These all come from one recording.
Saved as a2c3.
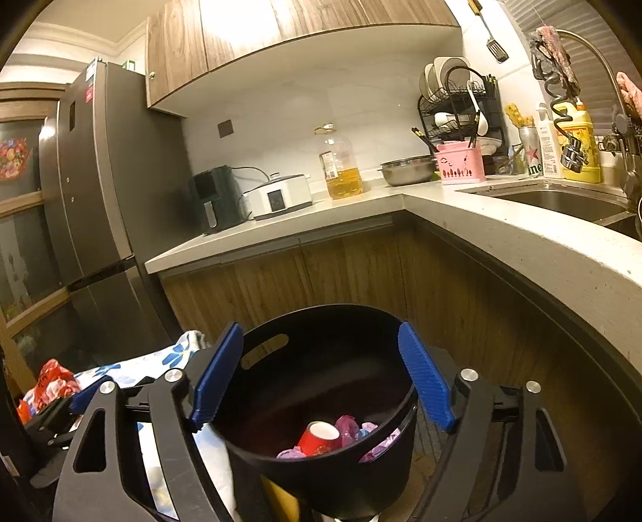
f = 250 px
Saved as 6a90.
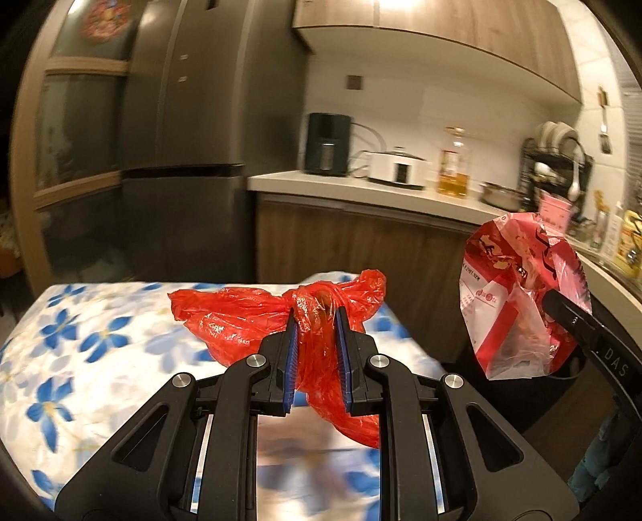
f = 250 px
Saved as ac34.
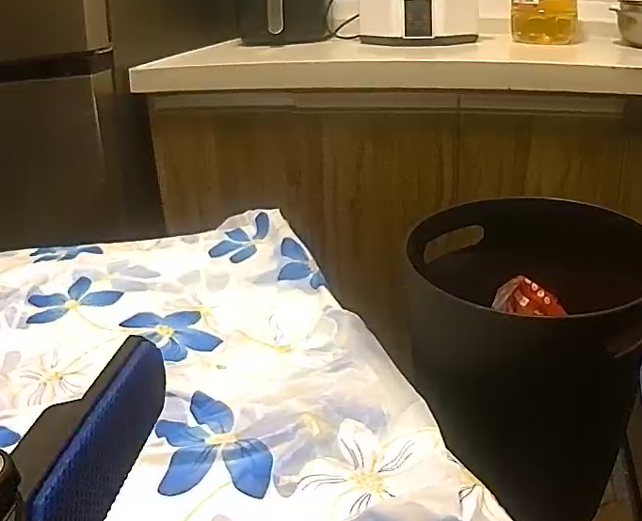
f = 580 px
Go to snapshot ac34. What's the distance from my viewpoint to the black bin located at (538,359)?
14.9in
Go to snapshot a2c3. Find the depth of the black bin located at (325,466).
5.1in
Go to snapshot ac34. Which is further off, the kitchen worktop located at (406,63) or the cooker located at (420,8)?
The cooker
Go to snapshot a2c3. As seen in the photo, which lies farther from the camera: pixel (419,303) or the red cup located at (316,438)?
Pixel (419,303)
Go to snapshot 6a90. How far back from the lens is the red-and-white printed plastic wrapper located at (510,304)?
5.4in
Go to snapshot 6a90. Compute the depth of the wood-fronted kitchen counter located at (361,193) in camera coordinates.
30.5in
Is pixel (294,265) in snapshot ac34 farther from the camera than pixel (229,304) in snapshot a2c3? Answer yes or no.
No
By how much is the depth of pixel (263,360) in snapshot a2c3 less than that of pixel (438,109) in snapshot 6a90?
28.3in
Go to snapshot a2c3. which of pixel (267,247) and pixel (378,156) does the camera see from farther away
Pixel (378,156)
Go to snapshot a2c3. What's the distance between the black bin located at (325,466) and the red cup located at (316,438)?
8.4in
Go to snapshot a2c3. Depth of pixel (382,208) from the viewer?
27.7in
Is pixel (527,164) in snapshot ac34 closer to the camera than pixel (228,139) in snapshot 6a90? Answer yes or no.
No
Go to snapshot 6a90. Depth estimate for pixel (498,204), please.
36.9in
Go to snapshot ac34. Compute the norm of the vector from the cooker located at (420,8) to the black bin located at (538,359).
37.3in
